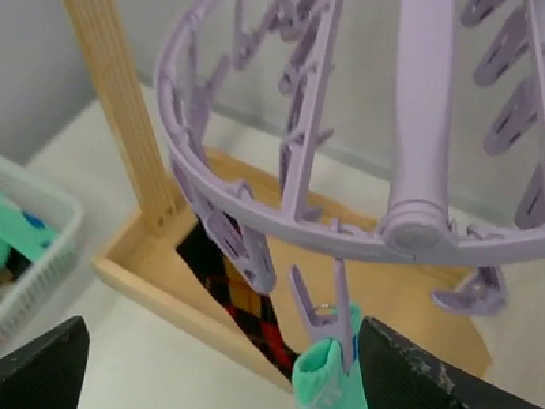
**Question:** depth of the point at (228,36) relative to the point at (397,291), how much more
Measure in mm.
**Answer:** 124

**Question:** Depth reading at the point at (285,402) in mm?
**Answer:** 594

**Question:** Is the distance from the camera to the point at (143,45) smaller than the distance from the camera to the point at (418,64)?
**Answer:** Nope

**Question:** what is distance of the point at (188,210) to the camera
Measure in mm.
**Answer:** 765

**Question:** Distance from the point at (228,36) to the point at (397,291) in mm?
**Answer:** 435

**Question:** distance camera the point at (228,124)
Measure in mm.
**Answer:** 879

